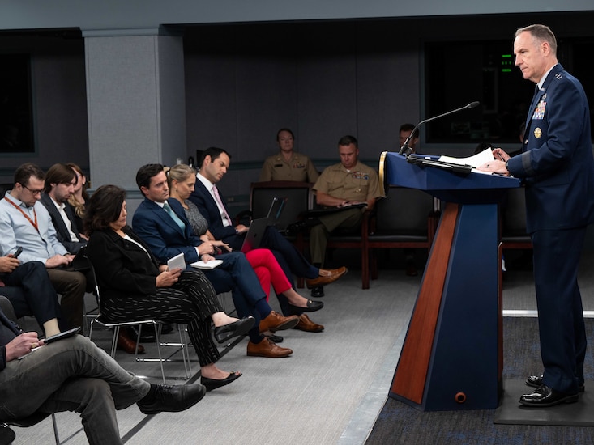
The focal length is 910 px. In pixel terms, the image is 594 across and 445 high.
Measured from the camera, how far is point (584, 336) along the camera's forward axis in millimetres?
4235

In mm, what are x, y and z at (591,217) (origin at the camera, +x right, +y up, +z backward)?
(1310, 23, -4025)

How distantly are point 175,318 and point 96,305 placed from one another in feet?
8.05

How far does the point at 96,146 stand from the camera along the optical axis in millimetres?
7776

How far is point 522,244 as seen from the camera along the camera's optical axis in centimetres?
733

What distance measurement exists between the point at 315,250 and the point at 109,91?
2.21m

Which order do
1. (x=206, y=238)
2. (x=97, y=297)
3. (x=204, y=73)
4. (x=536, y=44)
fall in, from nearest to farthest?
1. (x=536, y=44)
2. (x=97, y=297)
3. (x=206, y=238)
4. (x=204, y=73)

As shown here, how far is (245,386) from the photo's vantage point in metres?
4.98

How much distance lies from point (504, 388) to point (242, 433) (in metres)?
1.32

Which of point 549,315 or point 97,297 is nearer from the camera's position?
point 549,315

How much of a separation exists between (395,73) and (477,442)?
6.56 meters

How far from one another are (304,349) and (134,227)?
1.31m

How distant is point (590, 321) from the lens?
6.11 m

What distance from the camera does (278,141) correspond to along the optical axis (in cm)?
904

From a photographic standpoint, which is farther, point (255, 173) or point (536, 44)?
point (255, 173)

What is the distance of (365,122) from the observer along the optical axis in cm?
1002

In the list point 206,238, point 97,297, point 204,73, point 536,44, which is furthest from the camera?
point 204,73

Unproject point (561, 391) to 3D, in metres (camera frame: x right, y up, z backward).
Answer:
(1.21, -0.77, -4.13)

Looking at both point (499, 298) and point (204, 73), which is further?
point (204, 73)

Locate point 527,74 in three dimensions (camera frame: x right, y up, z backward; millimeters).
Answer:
(1043, 668, -4082)

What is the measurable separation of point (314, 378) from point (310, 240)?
2584 mm

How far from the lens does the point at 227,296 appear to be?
7.43m

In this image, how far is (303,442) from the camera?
13.3 ft
